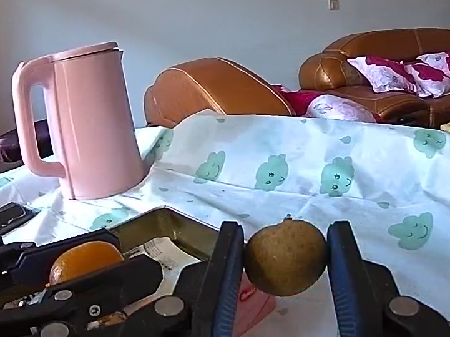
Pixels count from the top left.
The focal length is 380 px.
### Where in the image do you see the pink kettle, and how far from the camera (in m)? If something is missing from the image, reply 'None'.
(84, 123), 0.49 m

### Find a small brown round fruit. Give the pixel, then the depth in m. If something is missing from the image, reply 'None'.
(287, 257), 0.11 m

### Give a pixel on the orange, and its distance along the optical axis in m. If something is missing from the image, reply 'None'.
(85, 260), 0.15 m

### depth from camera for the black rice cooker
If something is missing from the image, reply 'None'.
None

